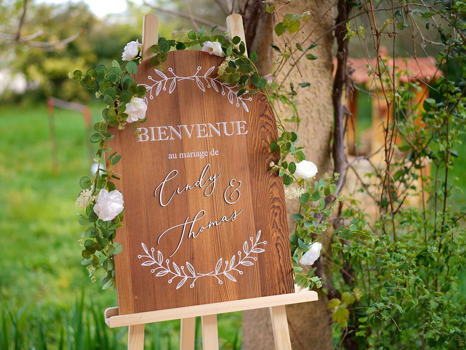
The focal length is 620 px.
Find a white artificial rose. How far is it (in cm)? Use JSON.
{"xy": [108, 204], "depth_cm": 134.4}
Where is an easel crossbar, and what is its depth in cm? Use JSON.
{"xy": [205, 309], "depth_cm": 141.0}
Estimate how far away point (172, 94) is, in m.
1.43
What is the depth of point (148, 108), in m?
1.42
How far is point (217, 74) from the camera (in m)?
1.46
